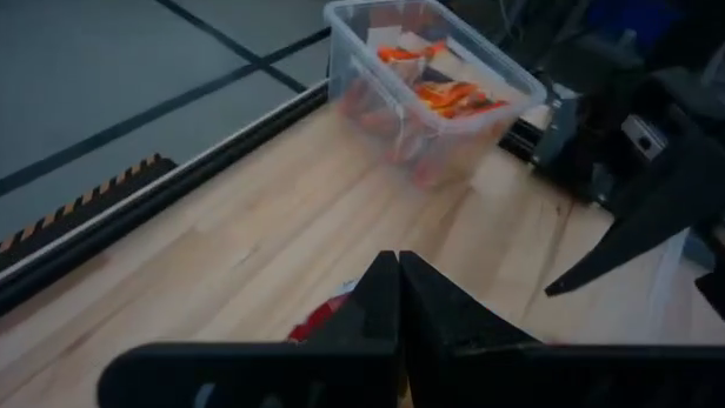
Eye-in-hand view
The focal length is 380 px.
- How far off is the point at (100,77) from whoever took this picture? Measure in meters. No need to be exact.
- 1.74 meters
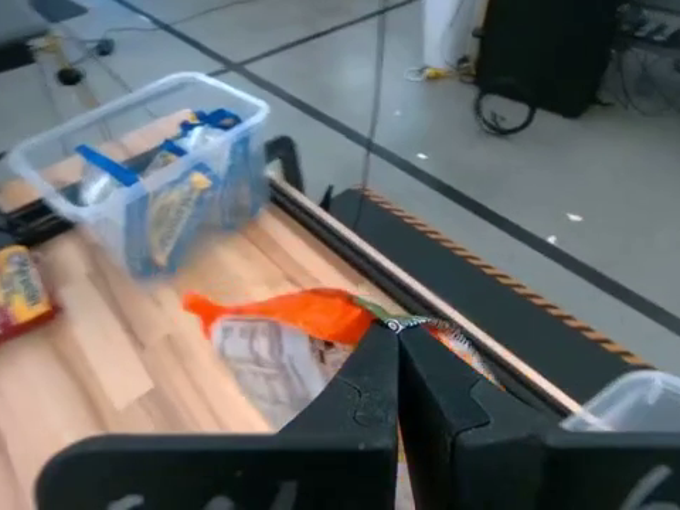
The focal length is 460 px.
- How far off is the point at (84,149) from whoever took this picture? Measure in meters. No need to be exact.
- 0.54 meters
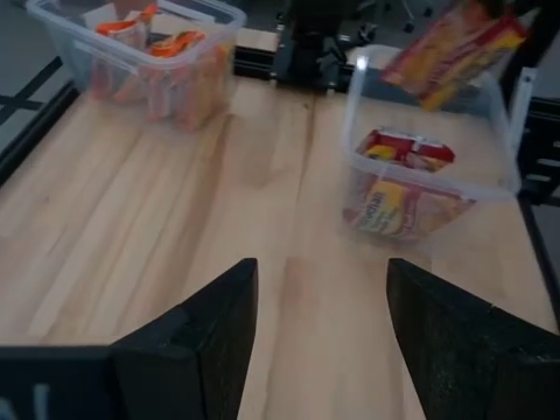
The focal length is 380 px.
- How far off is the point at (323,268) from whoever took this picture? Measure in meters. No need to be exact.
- 0.47 meters
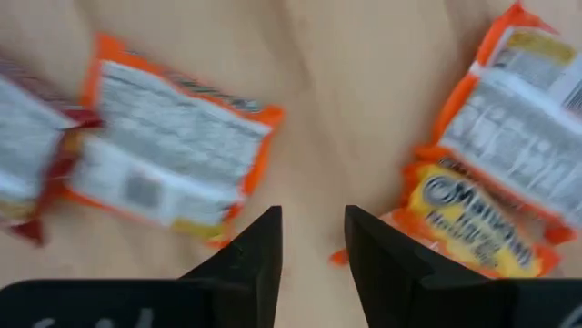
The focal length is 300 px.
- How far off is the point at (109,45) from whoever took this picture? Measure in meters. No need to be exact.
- 0.21 meters
